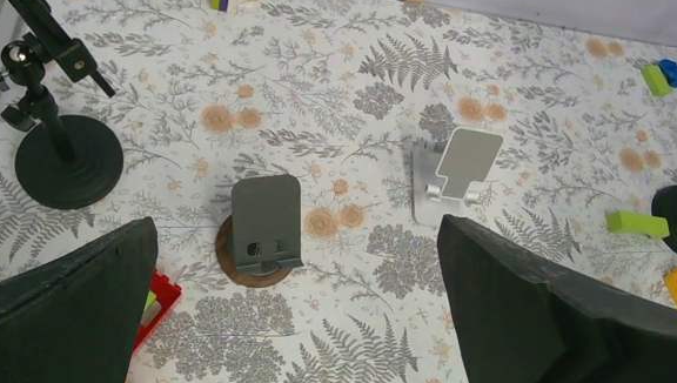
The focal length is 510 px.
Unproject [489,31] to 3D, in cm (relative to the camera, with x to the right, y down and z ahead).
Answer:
(23.6, -25.3, 79.7)

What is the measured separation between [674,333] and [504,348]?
4.3cm

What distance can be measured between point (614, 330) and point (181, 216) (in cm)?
53.7

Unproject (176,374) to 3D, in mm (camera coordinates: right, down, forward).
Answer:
(-164, 184, 509)

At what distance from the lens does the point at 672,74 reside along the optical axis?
852mm

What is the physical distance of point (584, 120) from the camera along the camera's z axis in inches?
30.89

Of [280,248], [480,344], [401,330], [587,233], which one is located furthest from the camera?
[587,233]

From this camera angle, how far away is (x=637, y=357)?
66 millimetres

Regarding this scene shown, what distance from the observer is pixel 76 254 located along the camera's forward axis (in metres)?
0.10

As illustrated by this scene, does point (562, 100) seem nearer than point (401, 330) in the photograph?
No

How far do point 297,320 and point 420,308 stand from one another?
0.15m

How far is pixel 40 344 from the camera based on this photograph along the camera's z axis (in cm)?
8.2

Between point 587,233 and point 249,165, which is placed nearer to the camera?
point 249,165

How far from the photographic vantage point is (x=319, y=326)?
0.57m

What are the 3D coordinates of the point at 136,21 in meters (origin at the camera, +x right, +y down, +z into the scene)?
(-0.265, -0.223, 0.634)

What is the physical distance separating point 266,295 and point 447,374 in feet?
0.73

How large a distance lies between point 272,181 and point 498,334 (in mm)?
386

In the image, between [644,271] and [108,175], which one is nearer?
[108,175]

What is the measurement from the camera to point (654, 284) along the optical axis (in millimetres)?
710

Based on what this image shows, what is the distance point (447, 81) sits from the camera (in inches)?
29.06

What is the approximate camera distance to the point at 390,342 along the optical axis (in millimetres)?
581

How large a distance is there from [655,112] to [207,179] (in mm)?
714

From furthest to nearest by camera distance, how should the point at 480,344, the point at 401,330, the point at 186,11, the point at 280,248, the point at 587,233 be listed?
the point at 587,233 → the point at 186,11 → the point at 401,330 → the point at 280,248 → the point at 480,344
